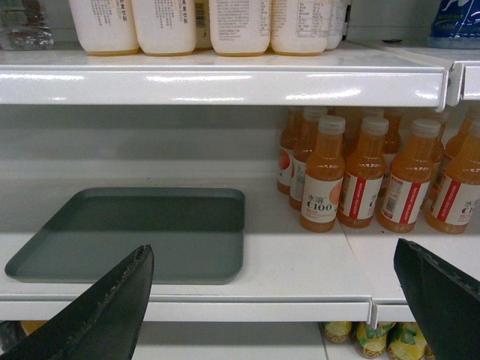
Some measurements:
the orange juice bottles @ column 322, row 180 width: 6 cm.
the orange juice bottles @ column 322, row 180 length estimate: 20 cm.
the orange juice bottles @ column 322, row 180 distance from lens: 47 cm.
